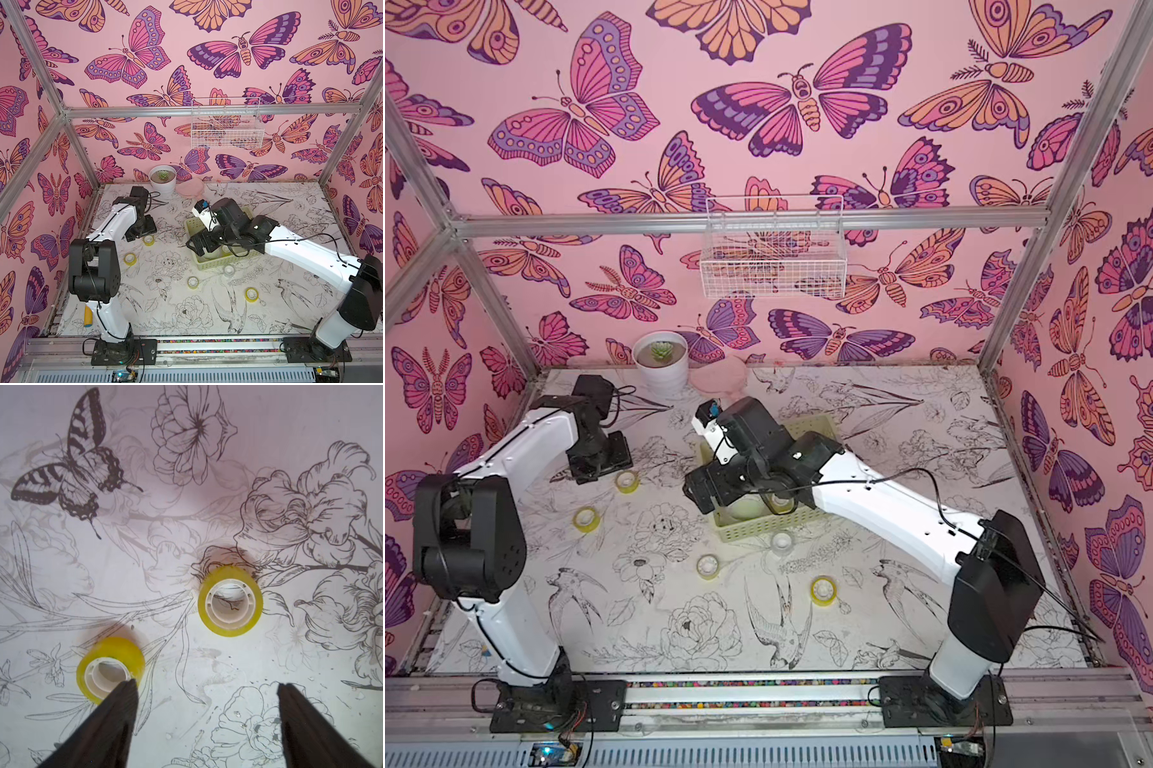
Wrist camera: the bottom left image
The axial distance from the jaws to the yellow roll seen at (229, 601) is 7.8 cm.
The yellow roll seen at (229, 601) lies to the gripper's right.
